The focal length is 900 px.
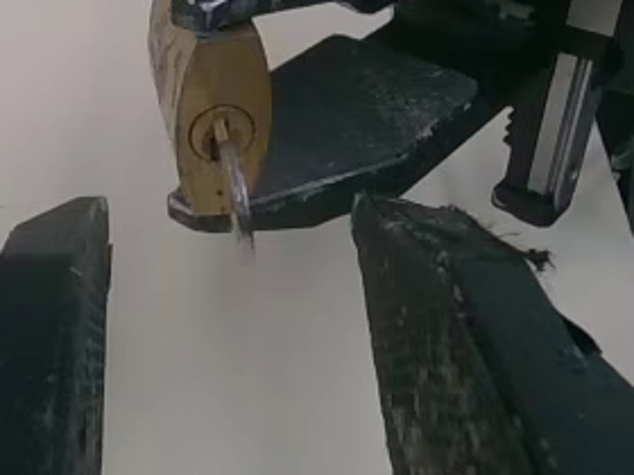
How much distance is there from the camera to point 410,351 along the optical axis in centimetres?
8.6

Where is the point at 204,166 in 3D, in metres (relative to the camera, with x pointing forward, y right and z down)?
(0.111, -0.014, -0.009)

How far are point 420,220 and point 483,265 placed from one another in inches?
0.65

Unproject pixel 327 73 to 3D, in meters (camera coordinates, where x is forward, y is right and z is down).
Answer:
(0.155, 0.002, -0.028)

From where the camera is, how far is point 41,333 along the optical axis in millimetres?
70

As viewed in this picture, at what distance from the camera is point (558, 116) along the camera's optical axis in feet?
0.558

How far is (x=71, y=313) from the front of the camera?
0.073m

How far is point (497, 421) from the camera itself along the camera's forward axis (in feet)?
0.226

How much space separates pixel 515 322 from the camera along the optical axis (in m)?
0.075

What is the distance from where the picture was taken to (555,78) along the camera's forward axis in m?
0.165

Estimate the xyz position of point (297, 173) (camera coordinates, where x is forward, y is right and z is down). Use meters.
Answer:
(0.130, -0.003, -0.009)

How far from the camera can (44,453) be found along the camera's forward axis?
0.202ft

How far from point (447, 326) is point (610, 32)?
0.098 meters

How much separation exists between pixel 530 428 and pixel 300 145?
0.247ft

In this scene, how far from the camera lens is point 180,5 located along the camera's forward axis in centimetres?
10.2
